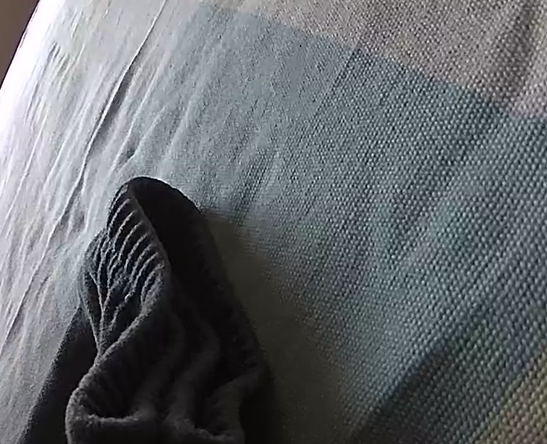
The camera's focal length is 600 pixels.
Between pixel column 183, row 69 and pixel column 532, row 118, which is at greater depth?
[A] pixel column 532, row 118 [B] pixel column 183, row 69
B

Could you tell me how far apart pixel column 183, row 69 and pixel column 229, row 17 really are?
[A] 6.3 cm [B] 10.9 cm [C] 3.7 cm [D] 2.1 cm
C

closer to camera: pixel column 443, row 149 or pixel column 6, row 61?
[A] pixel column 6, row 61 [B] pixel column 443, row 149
B

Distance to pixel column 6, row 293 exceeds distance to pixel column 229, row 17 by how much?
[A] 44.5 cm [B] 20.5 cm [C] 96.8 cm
B

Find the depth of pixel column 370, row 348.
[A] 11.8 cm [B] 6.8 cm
A

